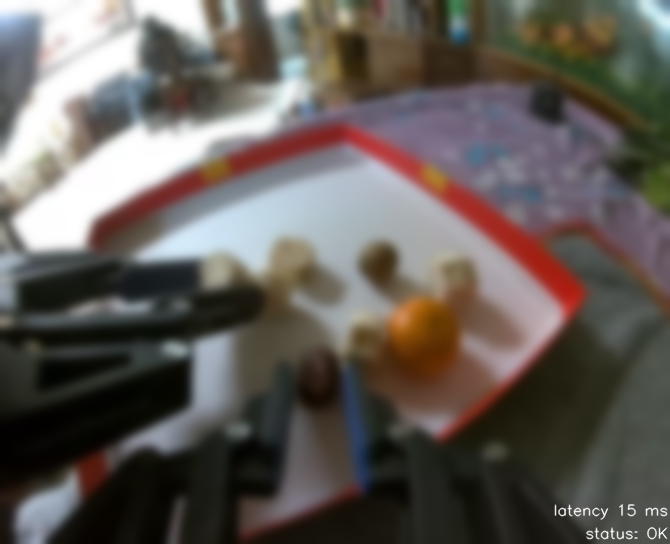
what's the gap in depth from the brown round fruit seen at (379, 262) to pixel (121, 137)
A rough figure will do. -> about 280 cm
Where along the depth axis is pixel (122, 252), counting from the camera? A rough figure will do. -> about 21 cm
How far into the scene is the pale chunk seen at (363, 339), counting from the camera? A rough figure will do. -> about 12 cm
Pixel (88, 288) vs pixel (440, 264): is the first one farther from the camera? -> no
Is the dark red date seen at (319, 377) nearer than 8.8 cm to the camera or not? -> no
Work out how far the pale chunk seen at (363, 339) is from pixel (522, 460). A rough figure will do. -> about 10 cm
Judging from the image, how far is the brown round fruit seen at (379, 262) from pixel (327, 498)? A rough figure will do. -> about 12 cm
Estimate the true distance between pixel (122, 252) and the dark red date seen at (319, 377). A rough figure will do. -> about 20 cm
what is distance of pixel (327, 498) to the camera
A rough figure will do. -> about 10 cm
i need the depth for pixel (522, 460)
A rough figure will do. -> about 10 cm
